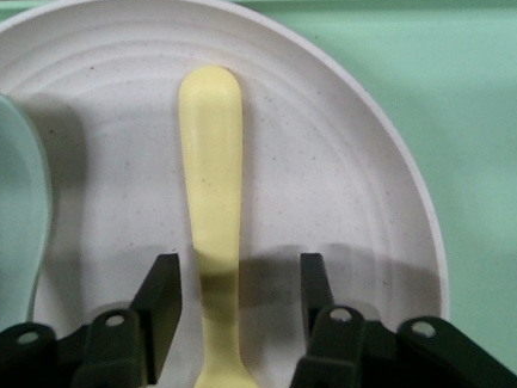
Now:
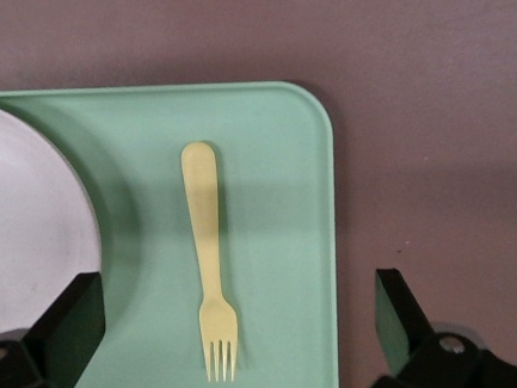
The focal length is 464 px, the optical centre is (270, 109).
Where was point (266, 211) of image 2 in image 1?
out of view
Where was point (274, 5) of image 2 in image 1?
out of view
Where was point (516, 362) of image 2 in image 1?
on the gripper
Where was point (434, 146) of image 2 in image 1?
out of view
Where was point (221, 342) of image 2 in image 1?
out of view
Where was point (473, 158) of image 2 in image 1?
out of view
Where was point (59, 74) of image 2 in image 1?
out of view
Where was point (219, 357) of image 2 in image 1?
out of view
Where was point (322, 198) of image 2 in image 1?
out of view
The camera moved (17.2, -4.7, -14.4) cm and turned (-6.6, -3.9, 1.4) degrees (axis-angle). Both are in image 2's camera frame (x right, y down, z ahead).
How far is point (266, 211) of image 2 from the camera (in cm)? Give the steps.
Same point in image 1: out of view, so can't triangulate
Estimated depth ~ 29.8 cm
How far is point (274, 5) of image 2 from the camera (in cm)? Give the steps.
Same point in image 1: out of view, so can't triangulate
Estimated depth ~ 28.6 cm
